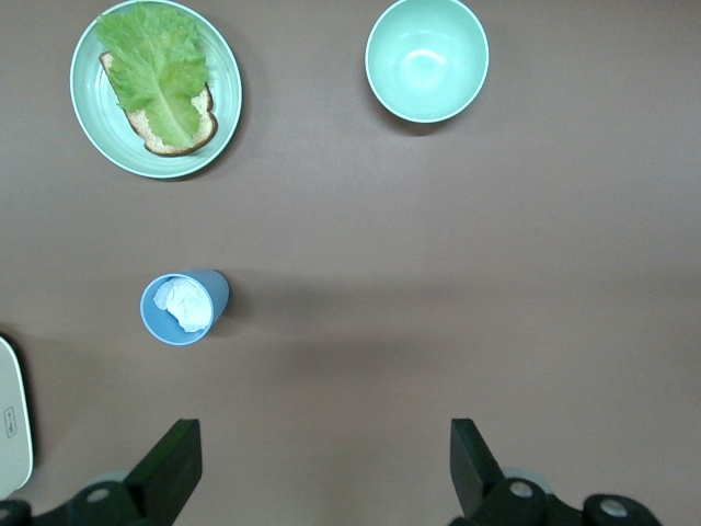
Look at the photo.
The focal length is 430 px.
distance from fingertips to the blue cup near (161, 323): 0.381 meters
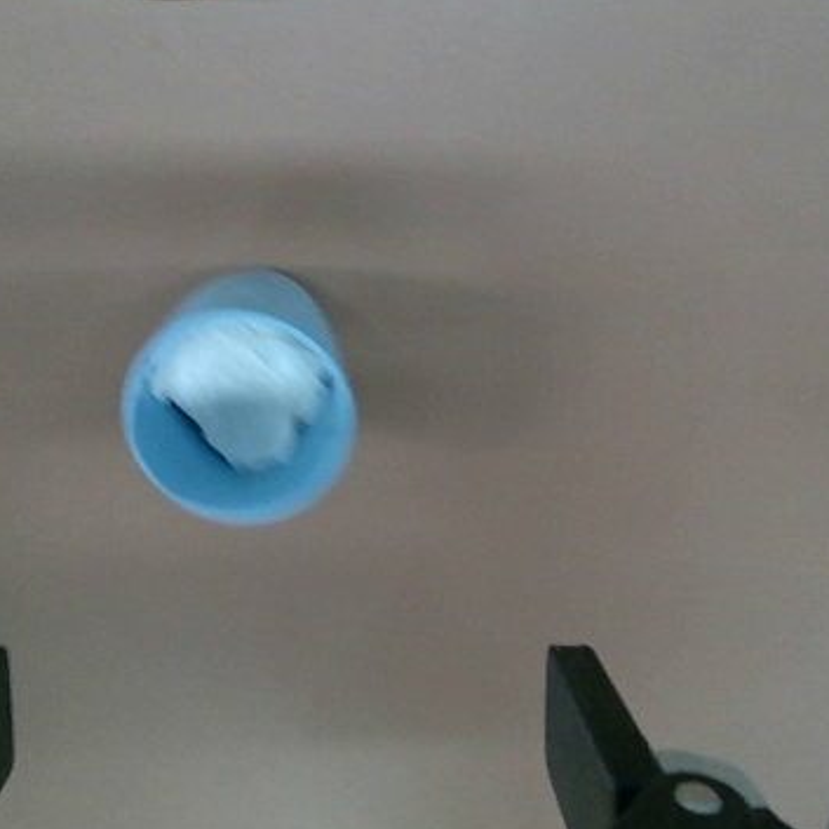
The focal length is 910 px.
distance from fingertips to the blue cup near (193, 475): 0.190 meters
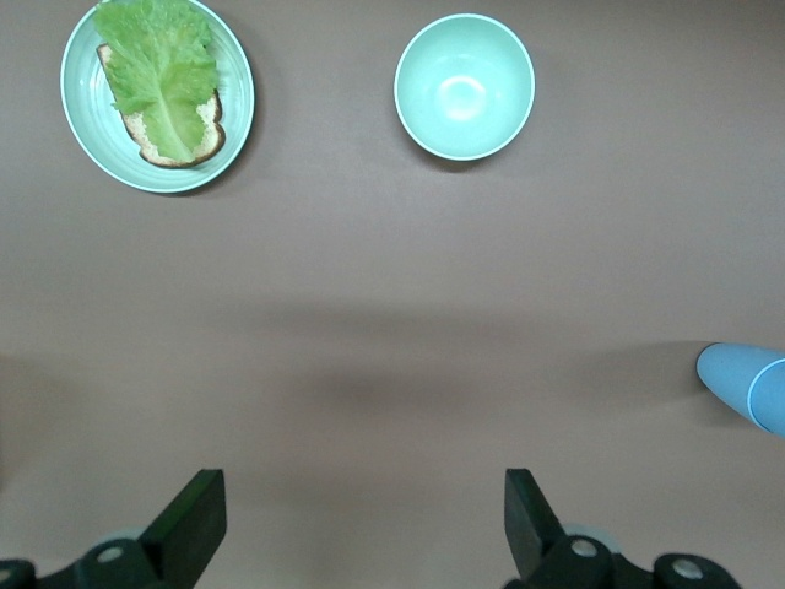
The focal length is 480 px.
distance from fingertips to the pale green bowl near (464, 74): 0.447 meters
